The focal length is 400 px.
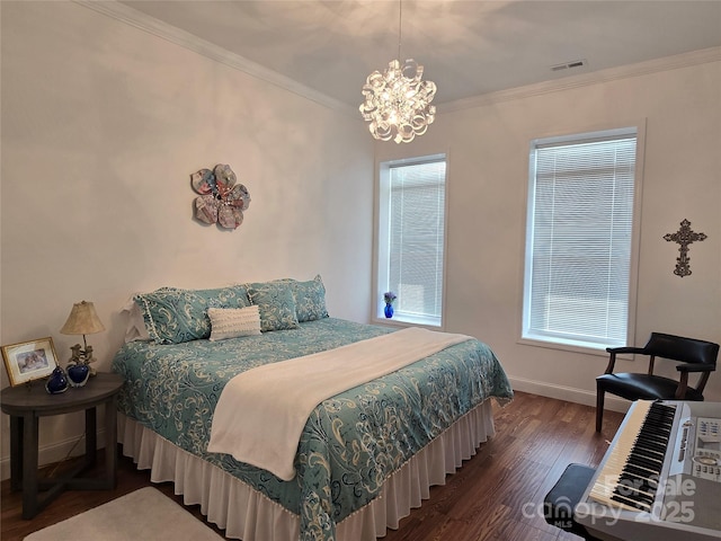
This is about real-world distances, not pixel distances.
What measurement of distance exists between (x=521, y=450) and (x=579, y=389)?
1.30m

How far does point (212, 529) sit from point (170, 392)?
736 millimetres

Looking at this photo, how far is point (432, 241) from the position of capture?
4.82 m

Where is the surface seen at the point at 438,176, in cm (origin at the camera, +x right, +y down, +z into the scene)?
(93, -112, 477)

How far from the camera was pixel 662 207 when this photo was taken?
3.39m

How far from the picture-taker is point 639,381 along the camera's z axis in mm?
2967

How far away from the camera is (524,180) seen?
4.04 m

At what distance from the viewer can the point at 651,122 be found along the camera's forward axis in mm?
3416

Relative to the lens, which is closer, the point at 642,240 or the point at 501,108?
the point at 642,240

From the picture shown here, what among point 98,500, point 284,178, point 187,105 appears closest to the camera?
point 98,500

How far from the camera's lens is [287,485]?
170 centimetres

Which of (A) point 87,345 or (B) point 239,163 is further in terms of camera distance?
(B) point 239,163

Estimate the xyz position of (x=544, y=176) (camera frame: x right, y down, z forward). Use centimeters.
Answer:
(186, -95, 407)

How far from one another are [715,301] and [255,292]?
3732 mm

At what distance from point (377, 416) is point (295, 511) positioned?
0.52 metres

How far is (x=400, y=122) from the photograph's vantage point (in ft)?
7.85

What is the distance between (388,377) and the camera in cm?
214

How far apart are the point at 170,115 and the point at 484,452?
3457mm

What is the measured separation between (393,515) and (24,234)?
269 centimetres

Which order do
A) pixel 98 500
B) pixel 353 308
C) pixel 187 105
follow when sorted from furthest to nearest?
pixel 353 308
pixel 187 105
pixel 98 500

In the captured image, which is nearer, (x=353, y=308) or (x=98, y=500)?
(x=98, y=500)

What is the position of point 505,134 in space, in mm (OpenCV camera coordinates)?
(1488, -1395, 4129)

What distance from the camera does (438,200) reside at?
4.76 m
